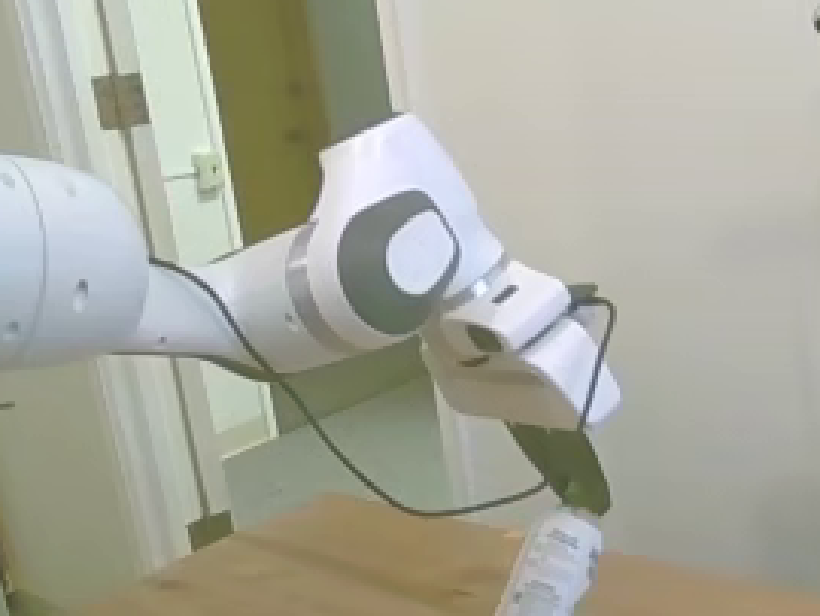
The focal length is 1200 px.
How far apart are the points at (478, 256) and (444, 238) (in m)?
0.053
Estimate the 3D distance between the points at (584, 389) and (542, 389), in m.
0.034
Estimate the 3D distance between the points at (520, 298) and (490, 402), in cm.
13.1
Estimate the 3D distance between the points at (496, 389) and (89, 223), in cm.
39.1
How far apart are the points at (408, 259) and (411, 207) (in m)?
0.037
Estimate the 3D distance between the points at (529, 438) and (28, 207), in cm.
46.5
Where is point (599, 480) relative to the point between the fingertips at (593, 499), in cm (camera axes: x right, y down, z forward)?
0.3, -1.7, -2.5
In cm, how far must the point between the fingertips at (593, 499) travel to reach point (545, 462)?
4.9
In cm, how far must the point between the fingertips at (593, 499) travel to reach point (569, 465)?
5.4
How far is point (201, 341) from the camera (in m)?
0.784
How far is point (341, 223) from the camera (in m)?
0.756
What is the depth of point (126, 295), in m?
0.603
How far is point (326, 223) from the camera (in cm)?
76.5
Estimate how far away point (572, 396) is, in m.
0.822
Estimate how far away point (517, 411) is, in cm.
90.2
